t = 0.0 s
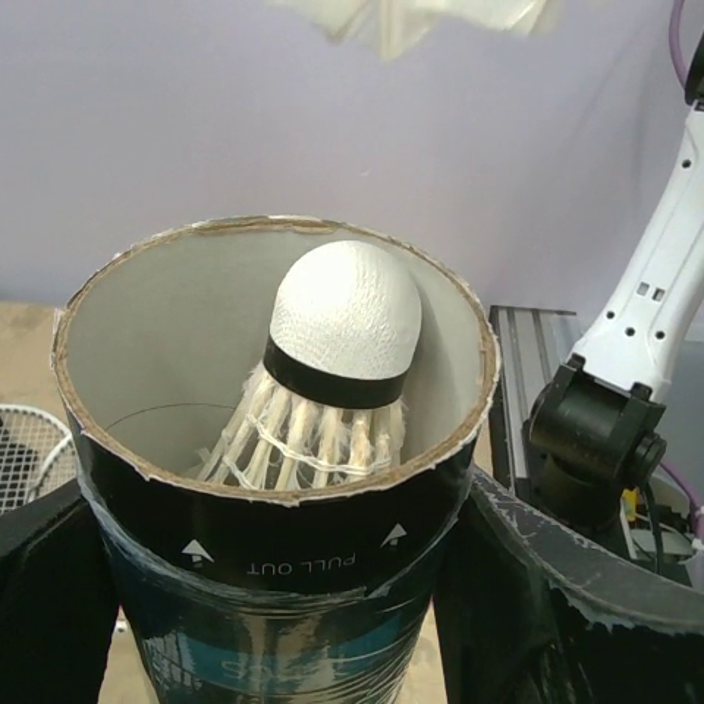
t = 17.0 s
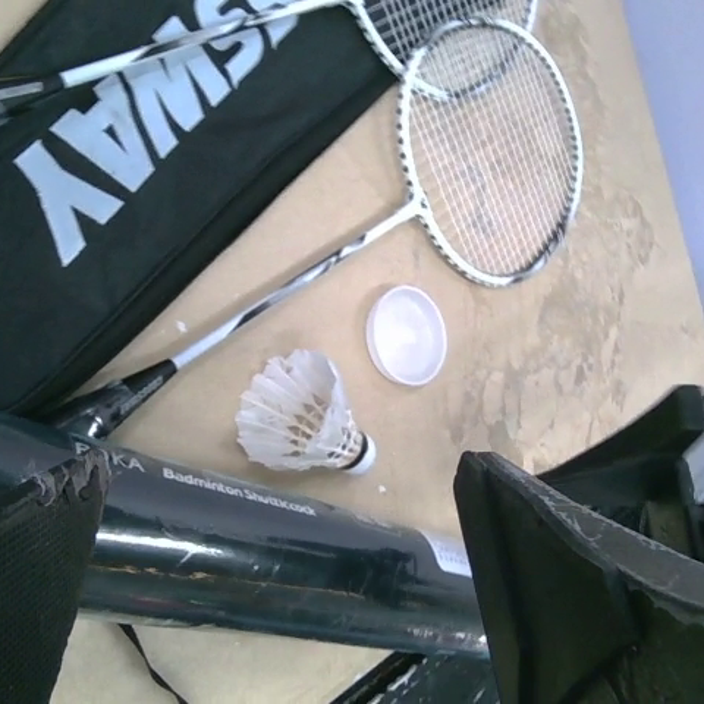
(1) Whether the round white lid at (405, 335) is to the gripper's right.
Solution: Yes
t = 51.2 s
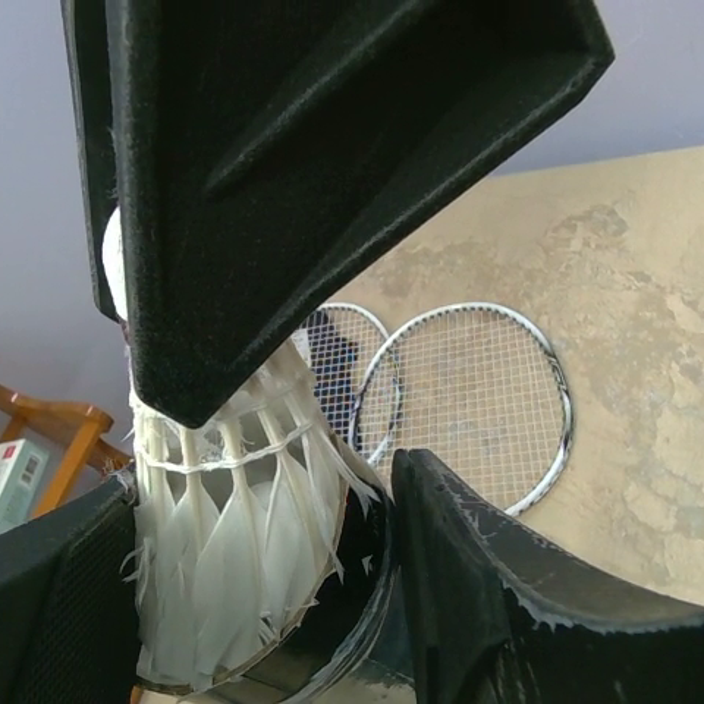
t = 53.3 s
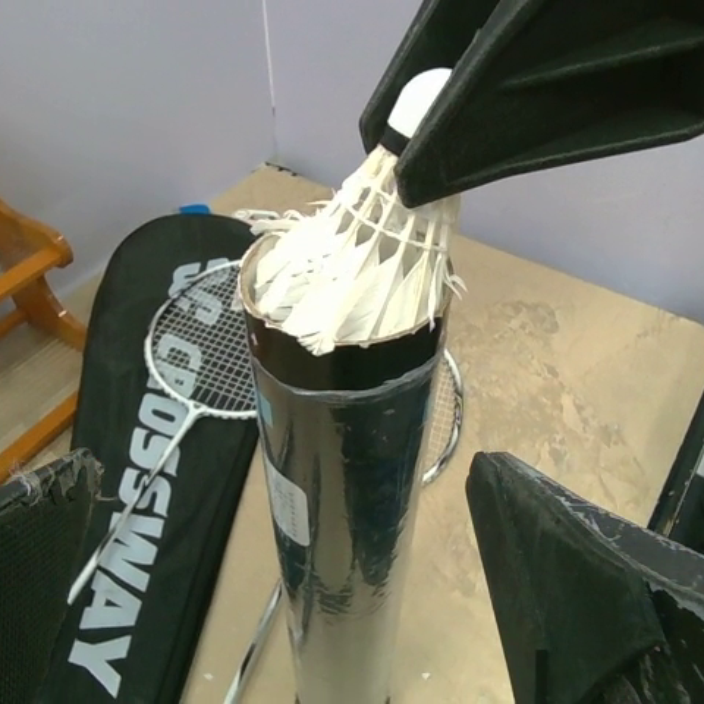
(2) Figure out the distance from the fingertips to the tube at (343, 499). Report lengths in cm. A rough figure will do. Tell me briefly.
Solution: Around 8 centimetres, I'd say.
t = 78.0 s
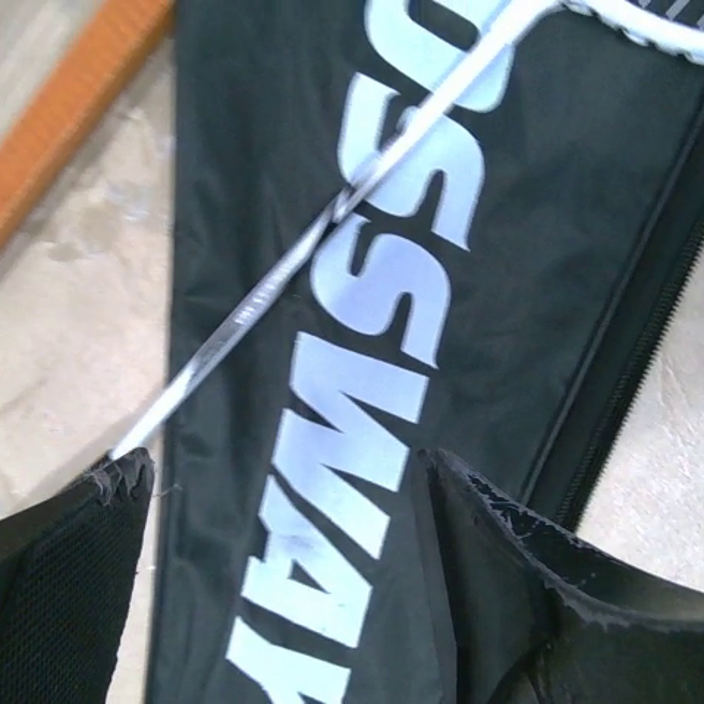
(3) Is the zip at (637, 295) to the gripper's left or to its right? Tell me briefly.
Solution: Right, I think.
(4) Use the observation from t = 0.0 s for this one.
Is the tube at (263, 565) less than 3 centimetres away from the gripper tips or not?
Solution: No
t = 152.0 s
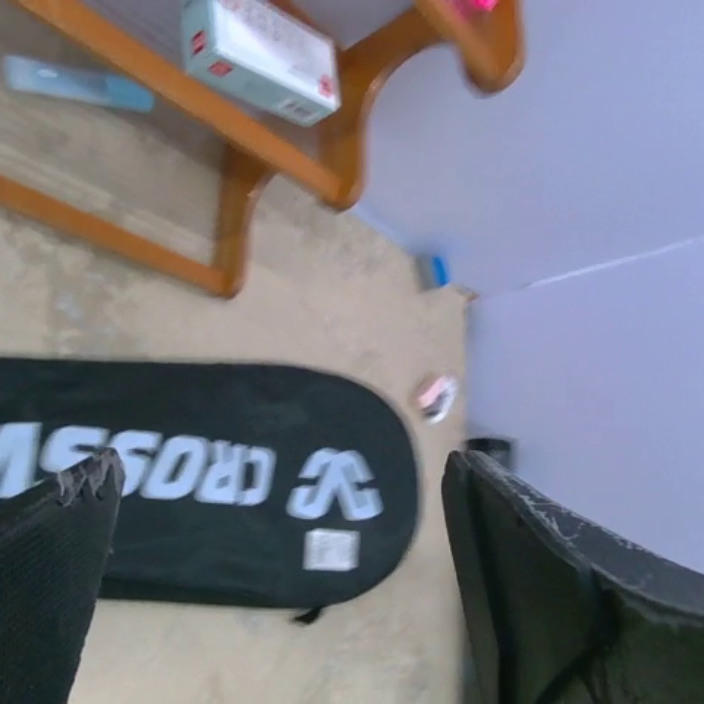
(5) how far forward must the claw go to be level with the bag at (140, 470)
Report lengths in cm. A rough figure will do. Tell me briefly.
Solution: Looks like 17 centimetres.
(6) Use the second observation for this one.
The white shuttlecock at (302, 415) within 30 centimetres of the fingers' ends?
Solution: Yes
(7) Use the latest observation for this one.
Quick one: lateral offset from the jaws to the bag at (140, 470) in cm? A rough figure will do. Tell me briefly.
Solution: Roughly 13 centimetres to the left.
